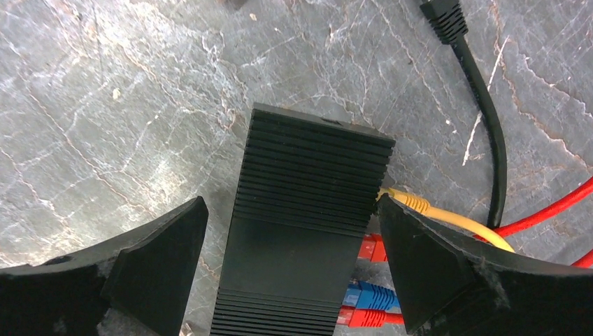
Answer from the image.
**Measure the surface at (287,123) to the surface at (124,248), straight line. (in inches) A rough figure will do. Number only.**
3

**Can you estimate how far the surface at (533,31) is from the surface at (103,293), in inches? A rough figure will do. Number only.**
8

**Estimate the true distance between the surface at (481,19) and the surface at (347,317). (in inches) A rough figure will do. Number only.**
7

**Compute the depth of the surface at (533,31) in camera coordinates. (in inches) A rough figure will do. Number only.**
6

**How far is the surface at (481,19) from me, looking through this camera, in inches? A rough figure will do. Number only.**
6

